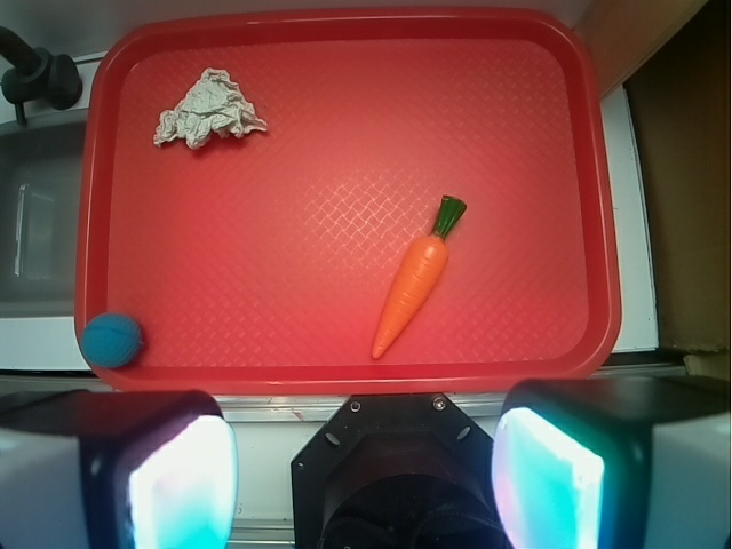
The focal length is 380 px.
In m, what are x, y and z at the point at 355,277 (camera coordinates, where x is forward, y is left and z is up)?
(0.289, -0.006, 0.002)

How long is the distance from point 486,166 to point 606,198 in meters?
0.095

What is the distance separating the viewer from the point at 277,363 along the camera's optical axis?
0.934 feet

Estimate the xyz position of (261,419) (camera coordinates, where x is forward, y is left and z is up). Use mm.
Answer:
(285, 66, -106)

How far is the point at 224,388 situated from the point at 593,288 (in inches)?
11.36

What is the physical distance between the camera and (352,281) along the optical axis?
289 millimetres

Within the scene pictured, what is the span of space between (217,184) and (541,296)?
0.878 feet

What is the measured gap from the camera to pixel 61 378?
0.966 ft

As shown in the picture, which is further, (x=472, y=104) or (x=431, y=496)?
(x=472, y=104)

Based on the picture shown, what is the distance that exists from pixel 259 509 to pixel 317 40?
1.247 feet

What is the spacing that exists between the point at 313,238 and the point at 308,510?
19.7 centimetres

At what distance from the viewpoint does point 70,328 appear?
0.297 meters

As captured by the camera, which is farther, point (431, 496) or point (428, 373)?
point (428, 373)

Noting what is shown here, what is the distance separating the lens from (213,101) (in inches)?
10.93

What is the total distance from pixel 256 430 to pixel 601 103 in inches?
15.32

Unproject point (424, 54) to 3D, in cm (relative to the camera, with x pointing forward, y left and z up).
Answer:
(30.6, -6.4, 18.8)

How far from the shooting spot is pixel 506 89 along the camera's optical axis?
0.302 m

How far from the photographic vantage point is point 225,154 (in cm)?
30.0

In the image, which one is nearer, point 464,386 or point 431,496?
point 431,496

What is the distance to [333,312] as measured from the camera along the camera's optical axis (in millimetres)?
287

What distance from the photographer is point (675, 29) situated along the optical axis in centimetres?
21.7
